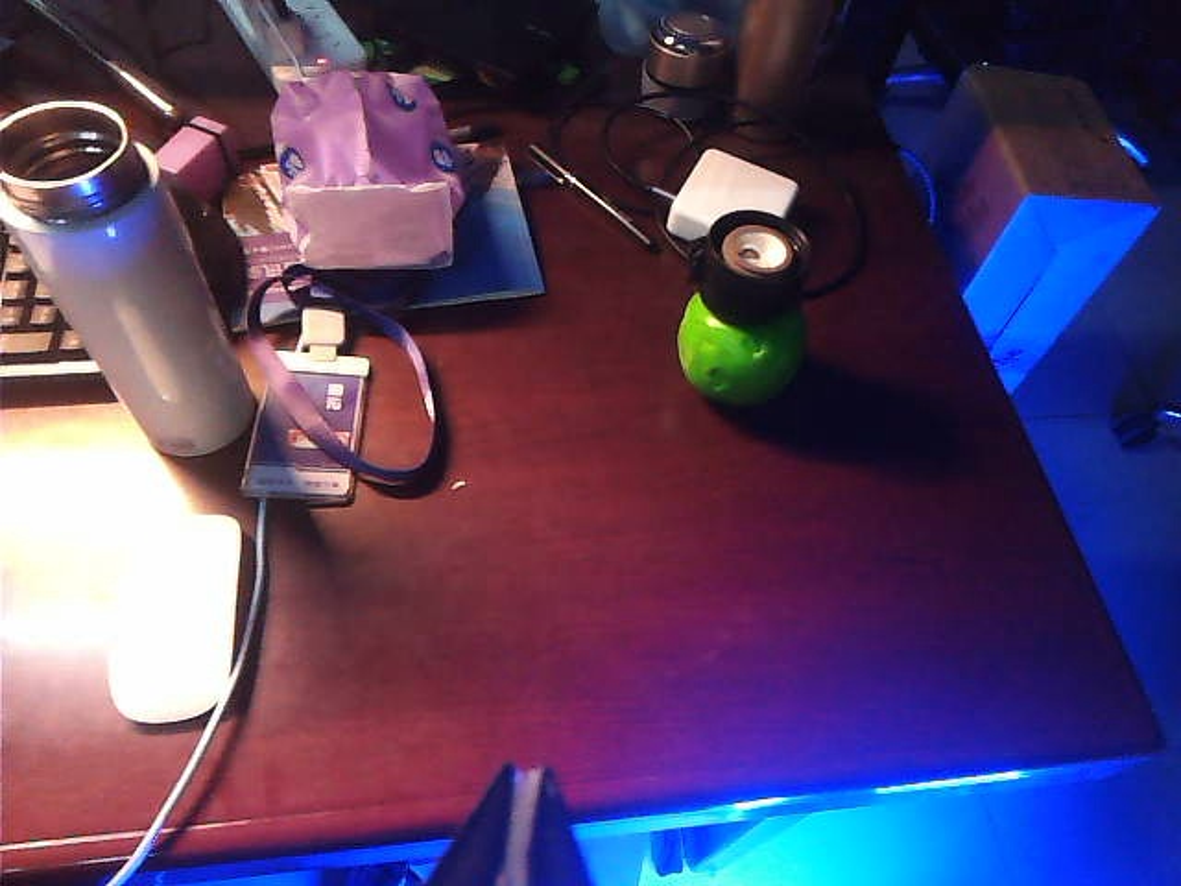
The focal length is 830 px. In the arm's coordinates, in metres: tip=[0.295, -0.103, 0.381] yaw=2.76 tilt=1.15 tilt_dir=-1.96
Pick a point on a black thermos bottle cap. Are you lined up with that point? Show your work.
Black thermos bottle cap: at (753, 268)
Where the gripper would land if it went straight down: below the picture
Offset right in the picture ~ 0.095 m
Offset up in the picture ~ 0.339 m
Picture right, in the arm's axes = (cos(yaw), sin(yaw)) = (cos(2.76), sin(2.76)) = (-0.928, 0.372)
Picture up, in the arm's axes = (-sin(yaw), cos(yaw)) = (-0.372, -0.928)
Move = offset right * picture right + offset up * picture up = 0.095 * (-0.928, 0.372) + 0.339 * (-0.372, -0.928) = (-0.214, -0.279) m
Goal = tip + move = (0.295, -0.103) + (-0.214, -0.279) = (0.081, -0.382) m
Length of the move = sqrt((-0.214)**2 + (-0.279)**2) = 0.352 m
Lined up (within 0.02 m)? 0.352 >= 0.02, so no
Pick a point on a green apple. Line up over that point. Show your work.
Green apple: at (742, 347)
Where the gripper would land if it went straight down: below the picture
Offset right in the picture ~ 0.096 m
Offset up in the picture ~ 0.323 m
Picture right, in the arm's axes = (cos(yaw), sin(yaw)) = (cos(2.76), sin(2.76)) = (-0.928, 0.372)
Picture up, in the arm's axes = (-sin(yaw), cos(yaw)) = (-0.372, -0.928)
Move = offset right * picture right + offset up * picture up = 0.096 * (-0.928, 0.372) + 0.323 * (-0.372, -0.928) = (-0.209, -0.264) m
Goal = tip + move = (0.295, -0.103) + (-0.209, -0.264) = (0.086, -0.367) m
Length of the move = sqrt((-0.209)**2 + (-0.264)**2) = 0.337 m
Lined up to begin with (within 0.02 m)? 0.337 >= 0.02, so no
